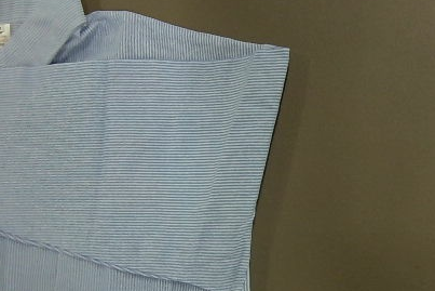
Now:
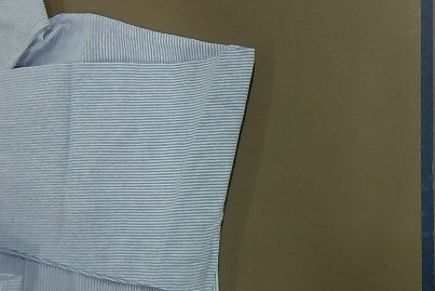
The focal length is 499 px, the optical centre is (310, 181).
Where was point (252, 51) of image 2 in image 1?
[286, 51]
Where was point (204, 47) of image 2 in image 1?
[239, 46]
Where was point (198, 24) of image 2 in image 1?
[232, 23]
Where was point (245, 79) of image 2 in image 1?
[279, 78]
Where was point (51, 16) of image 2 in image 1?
[87, 13]
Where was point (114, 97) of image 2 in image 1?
[149, 94]
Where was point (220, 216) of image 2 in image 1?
[253, 214]
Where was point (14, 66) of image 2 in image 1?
[50, 62]
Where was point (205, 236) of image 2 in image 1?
[238, 233]
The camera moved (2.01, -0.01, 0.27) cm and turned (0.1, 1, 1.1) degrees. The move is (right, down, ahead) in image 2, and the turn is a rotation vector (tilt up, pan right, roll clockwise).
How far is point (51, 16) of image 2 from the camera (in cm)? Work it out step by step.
Match in image 1: (87, 13)
Lens distortion: small
With the camera's turn undone = (87, 13) rotated by (-0.1, -1, -1.1) degrees = (73, 17)
Disparity in x = 73 - 51 = 22 px
Pixels from centre = 73 - 310 = -237 px
Depth = (focal length × move right - pixels from centre × move ahead) / disparity = (499 × 2.01 - (-237) × 0.27) / 22 = (1002.99 - (-63.99)) / 22 = 1066.98 / 22 = 48.5 cm
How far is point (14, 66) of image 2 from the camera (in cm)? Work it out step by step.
Match in image 1: (50, 62)
Lens distortion: small
With the camera's turn undone = (50, 62) rotated by (-0.1, -1, -1.1) degrees = (37, 67)
Disparity in x = 37 - 14 = 23 px
Pixels from centre = 37 - 310 = -273 px
Depth = (focal length × move right - pixels from centre × move ahead) / disparity = (499 × 2.01 - (-273) × 0.27) / 23 = (1002.99 - (-73.71)) / 23 = 1076.7 / 23 = 46.8 cm
